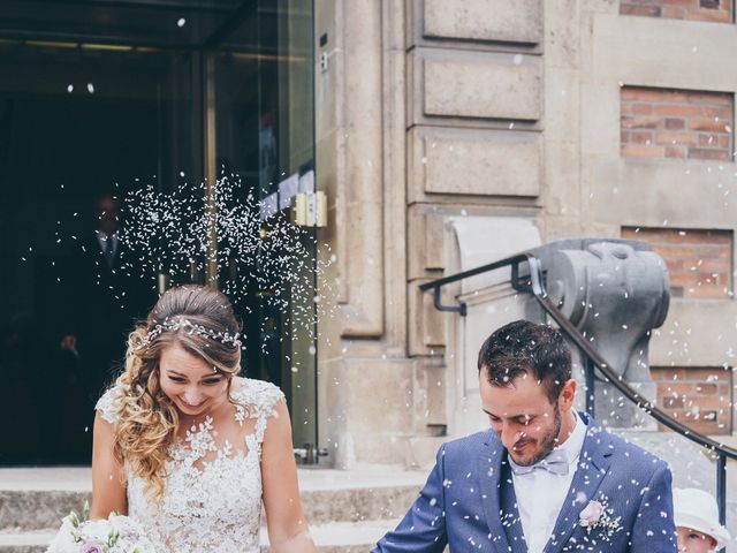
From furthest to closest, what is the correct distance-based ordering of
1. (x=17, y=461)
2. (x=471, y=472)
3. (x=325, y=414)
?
(x=17, y=461) → (x=325, y=414) → (x=471, y=472)

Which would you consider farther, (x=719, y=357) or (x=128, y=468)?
(x=719, y=357)

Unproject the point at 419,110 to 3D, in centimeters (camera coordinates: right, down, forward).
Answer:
(32, -103, 917)

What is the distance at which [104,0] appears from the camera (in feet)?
34.0

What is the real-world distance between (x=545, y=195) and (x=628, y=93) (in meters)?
0.92

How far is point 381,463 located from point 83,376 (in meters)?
4.24

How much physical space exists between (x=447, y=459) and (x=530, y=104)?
5.87 metres

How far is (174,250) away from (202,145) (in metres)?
1.05

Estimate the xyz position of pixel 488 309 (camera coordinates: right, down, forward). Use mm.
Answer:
(715, 195, 8766)

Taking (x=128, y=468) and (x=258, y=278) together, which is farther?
(x=258, y=278)

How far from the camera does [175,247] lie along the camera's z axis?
10141 mm

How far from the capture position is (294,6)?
9.62 meters

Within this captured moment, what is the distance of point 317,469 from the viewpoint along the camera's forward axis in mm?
8984

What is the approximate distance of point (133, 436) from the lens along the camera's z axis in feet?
14.6

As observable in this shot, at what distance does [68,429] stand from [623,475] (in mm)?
9253

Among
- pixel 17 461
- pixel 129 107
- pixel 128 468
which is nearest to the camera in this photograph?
pixel 128 468

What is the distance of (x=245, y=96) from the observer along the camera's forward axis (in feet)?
33.4

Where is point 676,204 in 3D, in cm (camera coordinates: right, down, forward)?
(201, -47, 962)

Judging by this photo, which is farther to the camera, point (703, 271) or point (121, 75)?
point (121, 75)

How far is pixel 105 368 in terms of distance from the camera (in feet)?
40.7

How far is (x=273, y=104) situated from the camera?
9719mm

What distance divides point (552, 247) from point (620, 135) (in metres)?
1.87

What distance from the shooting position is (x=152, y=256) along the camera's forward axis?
10.5 meters
